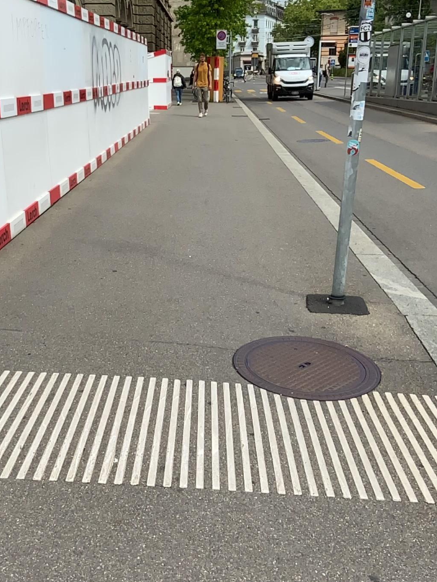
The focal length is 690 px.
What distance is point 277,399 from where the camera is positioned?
129 inches

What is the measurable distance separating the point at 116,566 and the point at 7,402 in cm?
120

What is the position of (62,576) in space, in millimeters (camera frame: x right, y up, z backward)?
(-471, -859, -2032)

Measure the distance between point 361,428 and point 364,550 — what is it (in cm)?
83

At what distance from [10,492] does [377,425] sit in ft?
5.21

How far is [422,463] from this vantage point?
109 inches

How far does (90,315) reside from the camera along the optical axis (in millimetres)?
4118

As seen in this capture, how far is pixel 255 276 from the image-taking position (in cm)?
489

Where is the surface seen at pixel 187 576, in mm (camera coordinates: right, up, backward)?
(-94, -868, -2072)

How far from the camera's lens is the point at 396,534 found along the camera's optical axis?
7.69 ft

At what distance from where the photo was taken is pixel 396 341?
402 cm

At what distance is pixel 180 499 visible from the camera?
8.07 ft

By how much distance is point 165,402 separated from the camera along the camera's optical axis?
3151 millimetres

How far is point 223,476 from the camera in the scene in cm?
261

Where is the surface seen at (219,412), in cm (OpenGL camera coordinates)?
(1, -55, -309)
